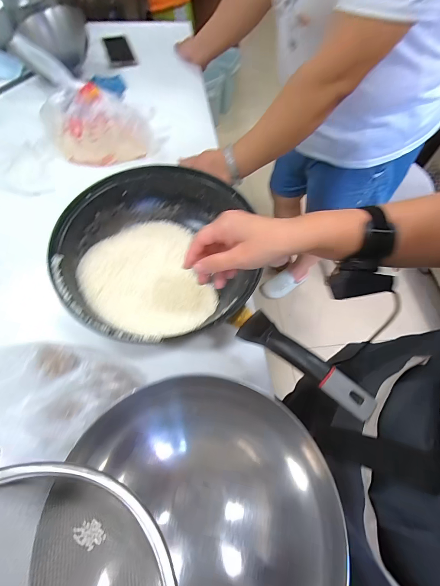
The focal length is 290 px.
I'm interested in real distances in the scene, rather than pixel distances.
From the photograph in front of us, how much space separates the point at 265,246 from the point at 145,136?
0.52m

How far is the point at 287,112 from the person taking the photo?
504mm

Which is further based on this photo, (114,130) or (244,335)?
(114,130)

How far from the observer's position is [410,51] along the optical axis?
0.52 meters

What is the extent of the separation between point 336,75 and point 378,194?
0.46 metres

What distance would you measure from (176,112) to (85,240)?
0.68 metres

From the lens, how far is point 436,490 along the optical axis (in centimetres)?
23.8

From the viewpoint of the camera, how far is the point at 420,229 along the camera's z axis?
0.29 meters

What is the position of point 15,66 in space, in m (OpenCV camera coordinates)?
(-0.579, -0.641, 0.815)

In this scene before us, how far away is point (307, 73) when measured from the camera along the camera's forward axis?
1.492 ft

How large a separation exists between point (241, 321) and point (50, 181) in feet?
1.74

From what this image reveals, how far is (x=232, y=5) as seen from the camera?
744mm

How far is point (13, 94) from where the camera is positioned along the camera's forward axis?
31.48 inches

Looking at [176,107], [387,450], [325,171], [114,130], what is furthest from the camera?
[176,107]

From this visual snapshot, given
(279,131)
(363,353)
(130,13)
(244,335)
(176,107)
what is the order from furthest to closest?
(130,13) > (176,107) > (279,131) > (363,353) > (244,335)

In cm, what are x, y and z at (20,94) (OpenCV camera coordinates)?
(-55.3, -55.2, 79.8)

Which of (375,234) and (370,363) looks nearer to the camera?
(375,234)

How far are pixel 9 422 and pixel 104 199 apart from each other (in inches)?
14.29

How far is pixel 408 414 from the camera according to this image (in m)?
0.29

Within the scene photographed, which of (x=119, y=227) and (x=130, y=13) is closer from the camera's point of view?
(x=119, y=227)

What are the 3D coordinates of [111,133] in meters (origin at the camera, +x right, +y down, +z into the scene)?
(-0.228, -0.336, 0.608)

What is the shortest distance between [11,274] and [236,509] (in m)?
0.54

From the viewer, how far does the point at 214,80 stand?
192.3 cm
